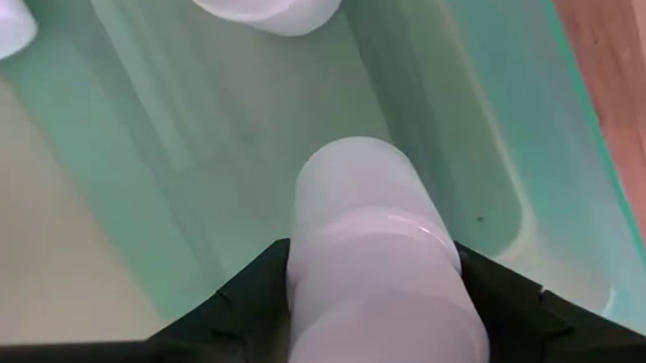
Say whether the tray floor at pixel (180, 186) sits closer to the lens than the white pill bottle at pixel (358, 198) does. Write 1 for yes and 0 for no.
0
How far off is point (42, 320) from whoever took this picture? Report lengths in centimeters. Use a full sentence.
From where the picture was taken, point (42, 320) is about 20.2 centimeters away.
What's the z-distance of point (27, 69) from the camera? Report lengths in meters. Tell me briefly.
Measured from the camera, point (27, 69) is 0.168 meters away.
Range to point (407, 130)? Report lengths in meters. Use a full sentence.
Seen from the camera, point (407, 130) lies at a depth of 0.150 meters.
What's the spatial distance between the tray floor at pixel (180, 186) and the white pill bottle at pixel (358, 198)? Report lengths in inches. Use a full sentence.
In the real scene, the tray floor at pixel (180, 186) and the white pill bottle at pixel (358, 198) are separated by 4.3 inches, point to point.
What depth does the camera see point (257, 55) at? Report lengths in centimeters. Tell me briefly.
In camera coordinates, point (257, 55) has a depth of 15.2 centimeters.
